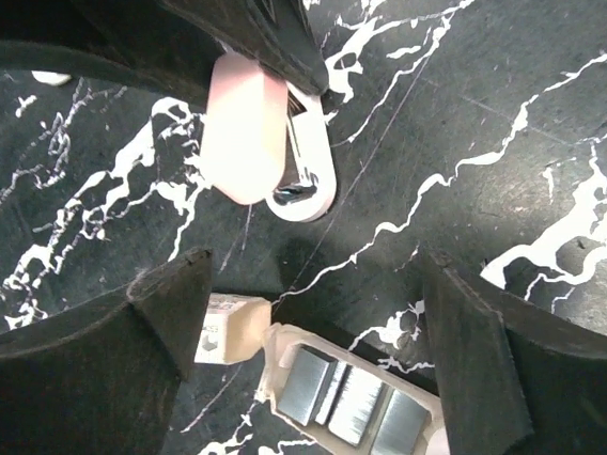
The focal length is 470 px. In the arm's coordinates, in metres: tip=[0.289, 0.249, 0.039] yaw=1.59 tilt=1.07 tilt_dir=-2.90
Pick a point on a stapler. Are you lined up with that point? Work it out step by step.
Stapler: pixel (307, 193)
Where the gripper would land, going straight down: (340, 260)
Error right in the image ≈ -0.011 m
Error up in the image ≈ 0.024 m
Image right, in the arm's axes = (cos(yaw), sin(yaw)) = (cos(1.59), sin(1.59)) = (-0.019, 1.000)
Image up, in the arm's axes = (-sin(yaw), cos(yaw)) = (-1.000, -0.019)
Move = error right · image right + error up · image up = -0.011 · (-0.019, 1.000) + 0.024 · (-1.000, -0.019) = (-0.024, -0.011) m
Goal = tip + move = (0.289, 0.249) + (-0.024, -0.011) = (0.265, 0.238) m
Distance to move = √((-0.024)² + (-0.011)²) = 0.026 m
Lined up (within 0.02 m)? 0.026 ≥ 0.02, so no
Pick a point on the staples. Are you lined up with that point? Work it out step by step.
Staples: pixel (348, 402)
Where the gripper would land, going straight down: (340, 260)
Error right in the image ≈ 0.005 m
Error up in the image ≈ -0.048 m
Image right, in the arm's axes = (cos(yaw), sin(yaw)) = (cos(1.59), sin(1.59)) = (-0.019, 1.000)
Image up, in the arm's axes = (-sin(yaw), cos(yaw)) = (-1.000, -0.019)
Move = error right · image right + error up · image up = 0.005 · (-0.019, 1.000) + (-0.048) · (-1.000, -0.019) = (0.048, 0.006) m
Goal = tip + move = (0.289, 0.249) + (0.048, 0.006) = (0.337, 0.255) m
Distance to move = √(0.048² + 0.006²) = 0.048 m
Lined up (within 0.02 m)? 0.048 ≥ 0.02, so no
